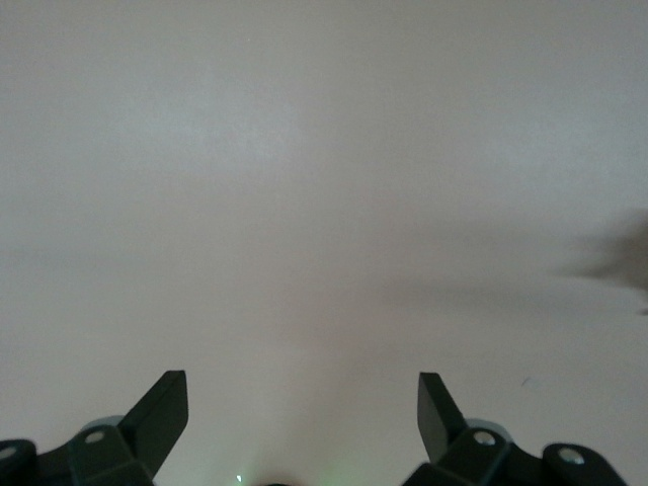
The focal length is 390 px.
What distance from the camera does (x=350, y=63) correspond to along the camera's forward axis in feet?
1.825

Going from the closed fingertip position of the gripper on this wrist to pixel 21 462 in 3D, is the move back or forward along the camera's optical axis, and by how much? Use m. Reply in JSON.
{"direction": "back", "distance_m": 0.068}

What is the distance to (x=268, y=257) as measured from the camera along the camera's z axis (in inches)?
24.31

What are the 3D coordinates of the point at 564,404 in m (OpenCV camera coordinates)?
(0.389, 0.258, 0.637)

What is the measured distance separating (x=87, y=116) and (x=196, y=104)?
6.76 inches

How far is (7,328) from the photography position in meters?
0.666

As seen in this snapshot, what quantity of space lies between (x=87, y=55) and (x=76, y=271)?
0.336 meters

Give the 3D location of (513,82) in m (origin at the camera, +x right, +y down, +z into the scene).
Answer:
(0.263, -0.233, 0.549)

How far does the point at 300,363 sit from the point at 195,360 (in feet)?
0.580

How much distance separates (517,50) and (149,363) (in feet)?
2.460

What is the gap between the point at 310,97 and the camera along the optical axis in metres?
0.568

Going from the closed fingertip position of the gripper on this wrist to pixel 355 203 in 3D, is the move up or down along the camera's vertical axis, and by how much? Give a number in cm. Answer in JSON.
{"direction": "up", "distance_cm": 12.9}

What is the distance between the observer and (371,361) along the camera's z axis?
2.106 ft

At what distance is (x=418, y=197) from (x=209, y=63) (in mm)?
365

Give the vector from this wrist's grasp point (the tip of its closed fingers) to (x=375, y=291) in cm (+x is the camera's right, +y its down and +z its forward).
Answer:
(8.6, 0.7, 45.5)

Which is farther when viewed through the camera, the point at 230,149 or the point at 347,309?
the point at 347,309

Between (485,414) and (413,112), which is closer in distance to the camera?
(413,112)

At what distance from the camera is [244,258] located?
24.42 inches

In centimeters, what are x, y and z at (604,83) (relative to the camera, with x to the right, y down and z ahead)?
(38.8, -22.9, 54.3)

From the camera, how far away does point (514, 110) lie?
55.6 cm

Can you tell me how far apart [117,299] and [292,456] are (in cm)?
40.1

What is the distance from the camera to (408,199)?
589 mm

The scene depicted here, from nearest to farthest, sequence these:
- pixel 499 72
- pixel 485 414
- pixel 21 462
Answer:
pixel 21 462 → pixel 499 72 → pixel 485 414

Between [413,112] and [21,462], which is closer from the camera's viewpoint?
[21,462]

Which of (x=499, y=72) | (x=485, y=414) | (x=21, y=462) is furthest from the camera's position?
(x=485, y=414)

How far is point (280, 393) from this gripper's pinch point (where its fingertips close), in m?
0.535

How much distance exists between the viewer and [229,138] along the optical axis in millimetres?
586
